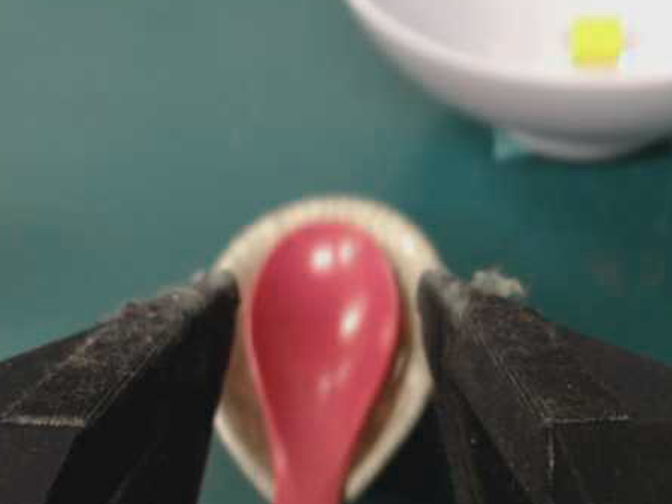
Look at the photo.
Input: Which has the larger depth value, the pink-red spoon at 322,325 or pixel 183,142?
Output: pixel 183,142
Input: Out of pixel 502,74 and pixel 361,198, which is closer in?
Output: pixel 502,74
Input: How far away does the yellow hexagonal prism block at 595,38 sit from the point where this was shot, in metres? Number only.
Output: 0.310
Input: Tell me the distance from the viewpoint to pixel 248,8. (Unit: metres) Number only.
Output: 0.383
